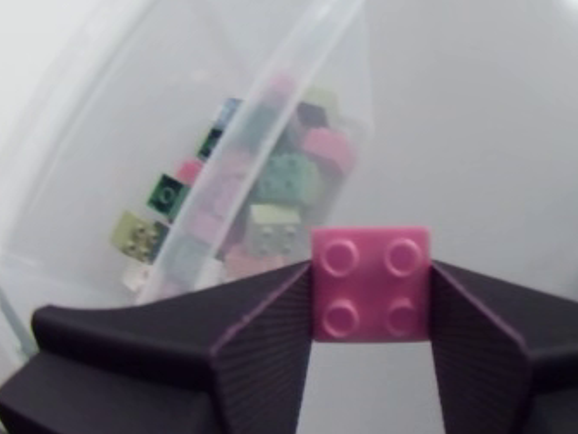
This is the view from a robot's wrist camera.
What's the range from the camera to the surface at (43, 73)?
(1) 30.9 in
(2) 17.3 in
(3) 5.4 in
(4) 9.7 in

2

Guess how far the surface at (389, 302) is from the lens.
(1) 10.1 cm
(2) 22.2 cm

1

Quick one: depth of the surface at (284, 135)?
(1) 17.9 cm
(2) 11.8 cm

1

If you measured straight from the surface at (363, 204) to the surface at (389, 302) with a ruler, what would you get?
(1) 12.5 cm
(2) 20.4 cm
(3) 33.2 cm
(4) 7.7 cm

2

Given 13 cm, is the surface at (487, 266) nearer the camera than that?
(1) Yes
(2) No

2

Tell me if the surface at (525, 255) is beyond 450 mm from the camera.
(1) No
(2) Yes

1

